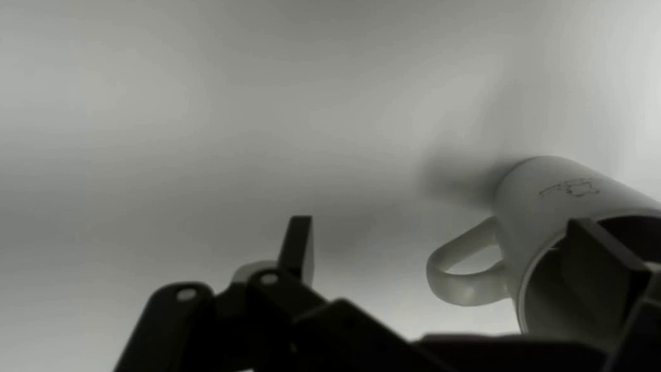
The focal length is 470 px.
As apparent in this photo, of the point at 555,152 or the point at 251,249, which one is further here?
the point at 251,249

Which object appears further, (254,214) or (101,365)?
(101,365)

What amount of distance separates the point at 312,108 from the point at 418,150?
3.03 inches

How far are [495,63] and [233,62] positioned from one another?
0.559ft

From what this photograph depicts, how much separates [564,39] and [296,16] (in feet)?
0.543

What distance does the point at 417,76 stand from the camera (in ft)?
0.972

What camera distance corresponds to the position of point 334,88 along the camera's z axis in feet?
1.011

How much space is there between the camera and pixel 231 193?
34.5 centimetres

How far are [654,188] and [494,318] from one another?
139mm

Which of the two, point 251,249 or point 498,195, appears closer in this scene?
point 498,195

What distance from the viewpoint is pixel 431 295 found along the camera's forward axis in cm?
34.3

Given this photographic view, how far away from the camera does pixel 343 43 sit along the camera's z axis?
0.299 meters

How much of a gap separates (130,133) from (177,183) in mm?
48

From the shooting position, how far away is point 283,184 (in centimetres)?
33.6

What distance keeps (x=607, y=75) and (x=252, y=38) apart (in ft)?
0.735

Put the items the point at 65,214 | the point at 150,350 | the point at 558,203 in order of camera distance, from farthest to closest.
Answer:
the point at 65,214 > the point at 558,203 > the point at 150,350

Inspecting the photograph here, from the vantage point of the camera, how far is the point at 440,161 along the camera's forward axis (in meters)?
0.311

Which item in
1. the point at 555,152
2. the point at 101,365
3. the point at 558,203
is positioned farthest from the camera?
the point at 101,365

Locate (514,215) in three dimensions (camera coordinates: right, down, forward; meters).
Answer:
(0.096, 0.015, 0.241)

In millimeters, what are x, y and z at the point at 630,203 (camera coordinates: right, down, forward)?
(122, 7, 185)

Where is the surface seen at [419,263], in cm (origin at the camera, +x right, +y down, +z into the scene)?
(6.5, 5.6, 33.6)

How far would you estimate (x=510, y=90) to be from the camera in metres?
0.289

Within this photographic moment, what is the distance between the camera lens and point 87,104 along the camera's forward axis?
1.130 ft
